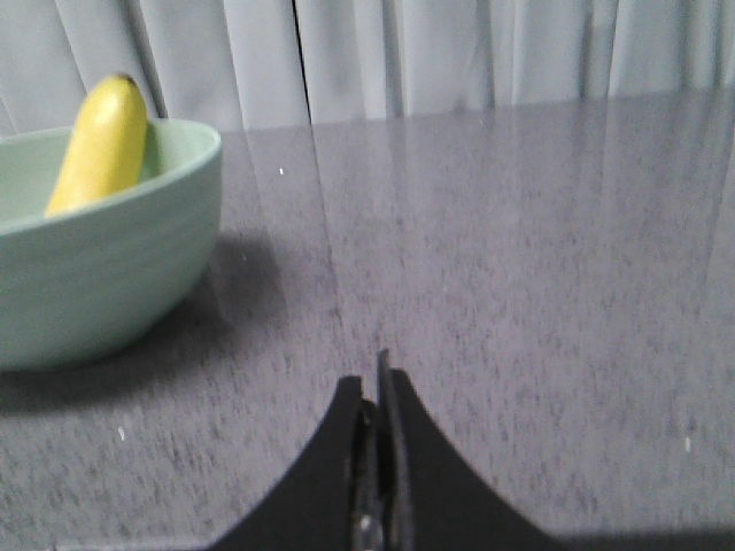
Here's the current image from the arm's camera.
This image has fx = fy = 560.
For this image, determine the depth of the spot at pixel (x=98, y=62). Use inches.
28.6

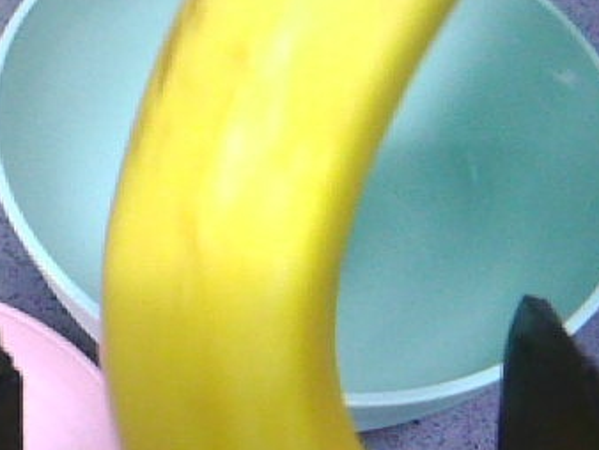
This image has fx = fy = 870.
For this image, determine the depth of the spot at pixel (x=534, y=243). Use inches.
11.4

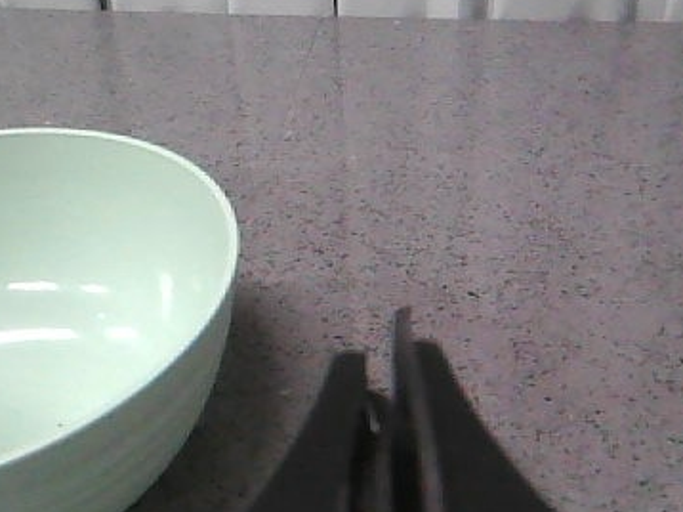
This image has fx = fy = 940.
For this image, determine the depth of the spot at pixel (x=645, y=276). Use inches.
18.6

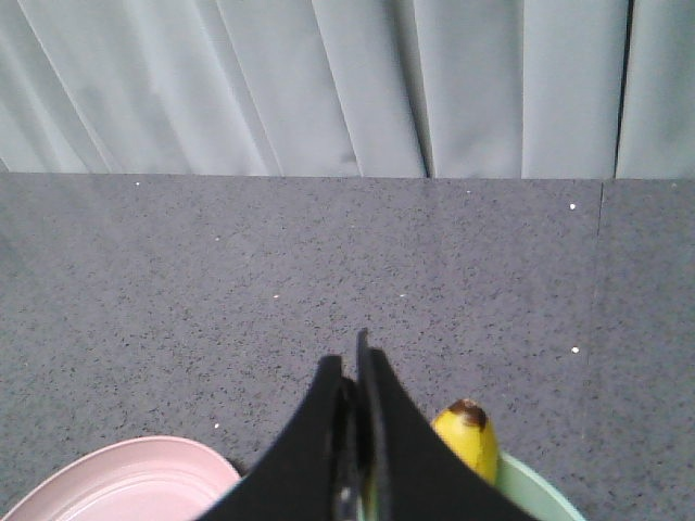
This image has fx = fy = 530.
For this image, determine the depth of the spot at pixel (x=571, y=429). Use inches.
13.9

